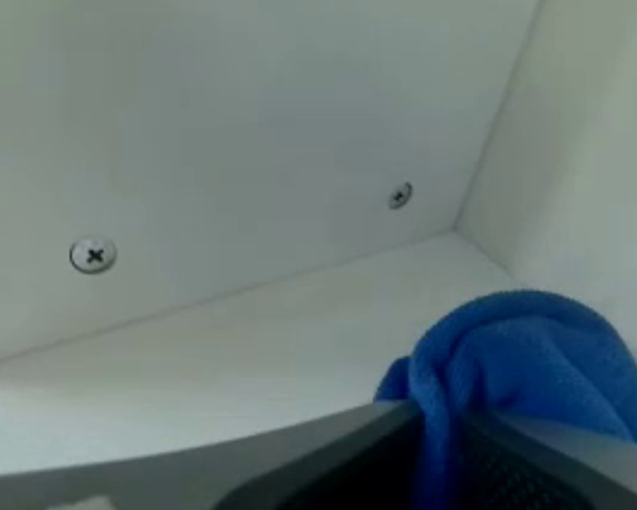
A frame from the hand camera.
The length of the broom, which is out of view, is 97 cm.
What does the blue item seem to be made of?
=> Soft fabric
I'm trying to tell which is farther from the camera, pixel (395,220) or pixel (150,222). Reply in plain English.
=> Of pixel (395,220) and pixel (150,222), the one with the larger depth is pixel (395,220).
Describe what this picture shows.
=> A gripper holds a bunched-up blue item near the corner of a pale, box-like space with cross-head screws in one panel.
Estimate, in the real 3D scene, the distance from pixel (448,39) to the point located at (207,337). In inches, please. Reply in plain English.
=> The segment joining pixel (448,39) and the point located at (207,337) has a length of 6.2 inches.
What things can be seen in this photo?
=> Pale panels meeting at a corner, two screws, a blue cloth and part of a dark gripper are in view.
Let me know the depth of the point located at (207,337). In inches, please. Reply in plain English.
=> In camera coordinates, the point located at (207,337) has a depth of 5.9 inches.
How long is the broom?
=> 97 cm
